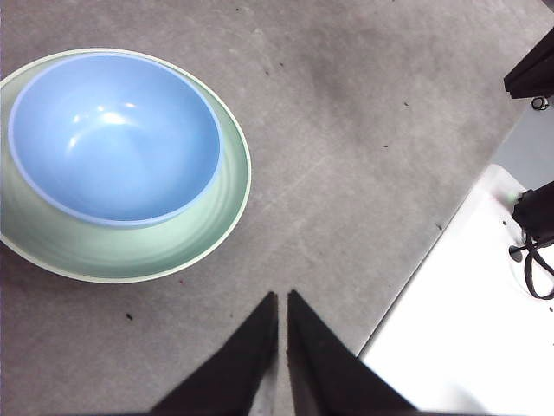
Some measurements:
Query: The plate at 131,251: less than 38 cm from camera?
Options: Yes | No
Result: Yes
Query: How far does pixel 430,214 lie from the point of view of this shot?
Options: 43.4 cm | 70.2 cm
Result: 43.4 cm
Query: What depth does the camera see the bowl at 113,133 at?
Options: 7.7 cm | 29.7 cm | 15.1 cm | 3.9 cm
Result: 29.7 cm
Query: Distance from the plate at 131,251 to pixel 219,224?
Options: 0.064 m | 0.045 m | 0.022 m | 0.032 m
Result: 0.064 m
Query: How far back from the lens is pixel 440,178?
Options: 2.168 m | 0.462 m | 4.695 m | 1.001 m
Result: 0.462 m
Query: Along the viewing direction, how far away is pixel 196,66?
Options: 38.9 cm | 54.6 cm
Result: 38.9 cm
